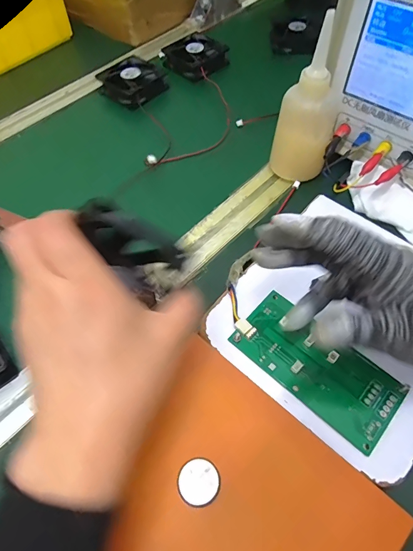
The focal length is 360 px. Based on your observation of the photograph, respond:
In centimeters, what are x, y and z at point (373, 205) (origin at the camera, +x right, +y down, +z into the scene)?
(18.2, -7.6, 39.2)

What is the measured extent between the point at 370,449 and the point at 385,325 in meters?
0.106

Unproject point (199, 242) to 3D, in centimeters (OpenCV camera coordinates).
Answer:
(-0.7, -3.5, 38.9)

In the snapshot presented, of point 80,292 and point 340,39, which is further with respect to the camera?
point 340,39

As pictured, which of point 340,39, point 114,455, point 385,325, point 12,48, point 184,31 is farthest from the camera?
point 184,31

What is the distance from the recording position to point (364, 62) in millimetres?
359

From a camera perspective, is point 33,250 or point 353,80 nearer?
point 33,250

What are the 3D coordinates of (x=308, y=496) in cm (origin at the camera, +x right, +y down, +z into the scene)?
(6.8, 14.8, 24.2)

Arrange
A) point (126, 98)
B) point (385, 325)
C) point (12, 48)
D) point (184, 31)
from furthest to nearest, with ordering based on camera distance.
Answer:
point (184, 31) > point (12, 48) > point (126, 98) > point (385, 325)

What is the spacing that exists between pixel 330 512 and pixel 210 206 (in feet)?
1.445

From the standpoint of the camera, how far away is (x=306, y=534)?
0.759 feet

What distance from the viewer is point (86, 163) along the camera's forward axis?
555 millimetres

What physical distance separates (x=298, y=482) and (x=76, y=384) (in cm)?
17.0

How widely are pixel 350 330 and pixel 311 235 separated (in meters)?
0.064

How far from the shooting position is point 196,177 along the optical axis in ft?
1.834

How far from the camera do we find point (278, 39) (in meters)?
0.597

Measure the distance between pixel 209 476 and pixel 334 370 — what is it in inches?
5.01

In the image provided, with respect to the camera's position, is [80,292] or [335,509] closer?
[80,292]

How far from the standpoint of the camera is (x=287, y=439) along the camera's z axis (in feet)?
0.861

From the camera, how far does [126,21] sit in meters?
0.587

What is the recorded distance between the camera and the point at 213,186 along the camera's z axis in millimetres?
563

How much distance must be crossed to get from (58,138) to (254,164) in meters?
0.293

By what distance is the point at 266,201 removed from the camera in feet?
1.375
